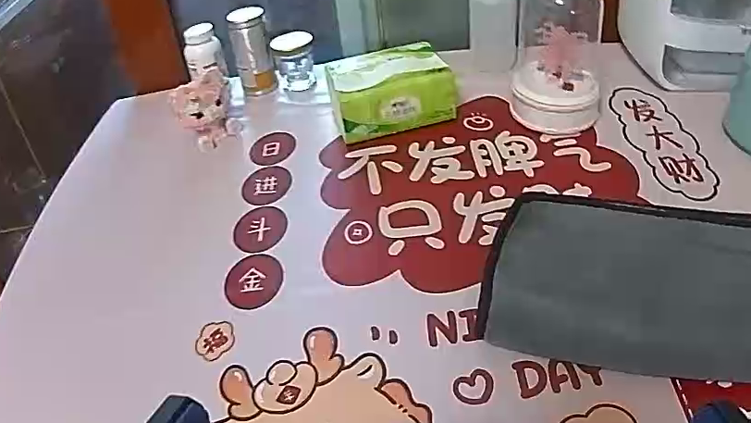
<question>Which of the squeeze bottle at pixel column 494, row 18 or the pink figurine leaves more empty space between itself and the bottom of the image?
(A) the pink figurine
(B) the squeeze bottle</question>
<answer>(B)</answer>
<question>If the squeeze bottle at pixel column 494, row 18 and the pink figurine swapped places, which one would move rightward in the picture, the squeeze bottle at pixel column 494, row 18 or the pink figurine?
(A) the squeeze bottle
(B) the pink figurine</question>
<answer>(B)</answer>
<question>If a scanner swept across the photo starting from its right edge, which would it reach first, the squeeze bottle at pixel column 494, row 18 or the pink figurine?
(A) the squeeze bottle
(B) the pink figurine</question>
<answer>(A)</answer>
<question>Pulling the grey towel at pixel column 651, row 291 toward the side edge of the photo it's farthest from: left or right?
(A) left
(B) right</question>
<answer>(A)</answer>
